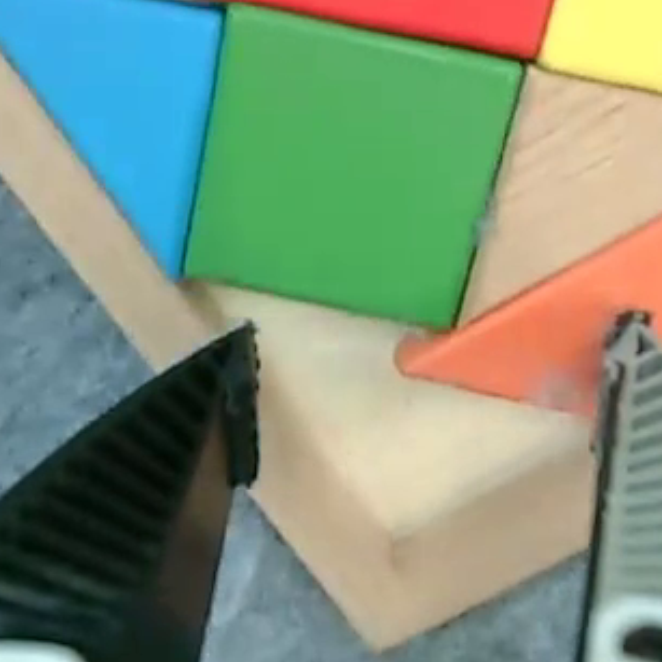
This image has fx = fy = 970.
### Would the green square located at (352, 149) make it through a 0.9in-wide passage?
No

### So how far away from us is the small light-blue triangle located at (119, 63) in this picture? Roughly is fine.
Roughly 5in from the viewpoint.

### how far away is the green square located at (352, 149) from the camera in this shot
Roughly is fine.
5in.

